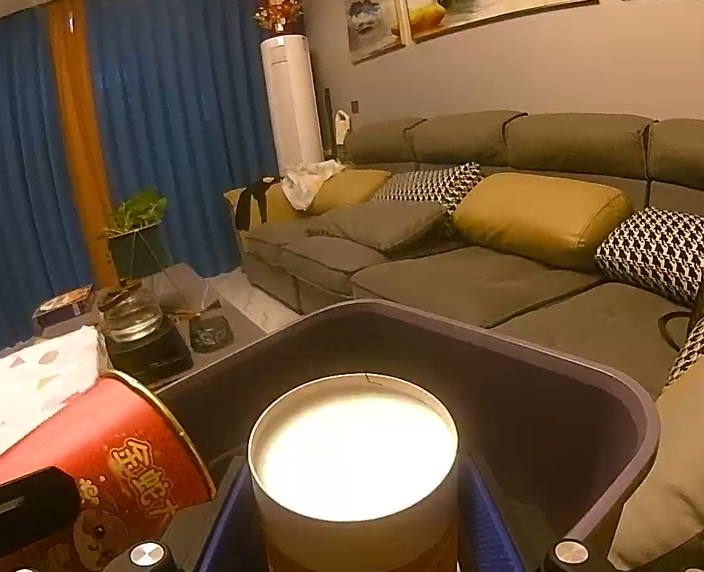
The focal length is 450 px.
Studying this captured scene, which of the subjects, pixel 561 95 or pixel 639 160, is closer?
pixel 639 160

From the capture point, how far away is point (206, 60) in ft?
9.900

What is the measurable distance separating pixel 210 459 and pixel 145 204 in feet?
4.294

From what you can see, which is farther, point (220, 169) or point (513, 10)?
point (220, 169)

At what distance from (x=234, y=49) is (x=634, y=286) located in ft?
10.527

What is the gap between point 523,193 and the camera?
152.5 centimetres

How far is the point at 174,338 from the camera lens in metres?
0.988

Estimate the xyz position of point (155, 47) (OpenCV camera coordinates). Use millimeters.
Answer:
(-1434, -1828, 2805)

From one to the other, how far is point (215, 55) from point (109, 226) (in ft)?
7.650

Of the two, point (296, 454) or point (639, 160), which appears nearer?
point (296, 454)

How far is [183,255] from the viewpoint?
10.523 feet

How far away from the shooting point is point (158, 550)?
6.9cm

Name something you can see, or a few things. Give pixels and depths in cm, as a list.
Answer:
- bin (580, 406): 16.7 cm
- orange-and-white cup (361, 523): 8.5 cm
- red paper cup (120, 464): 12.2 cm

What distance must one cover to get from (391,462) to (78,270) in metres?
3.351

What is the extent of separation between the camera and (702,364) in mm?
388

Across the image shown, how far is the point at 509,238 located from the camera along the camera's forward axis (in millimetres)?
1497

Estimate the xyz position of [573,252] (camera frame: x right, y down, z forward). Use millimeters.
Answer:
(672, -122, 1266)

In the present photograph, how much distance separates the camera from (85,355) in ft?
1.575
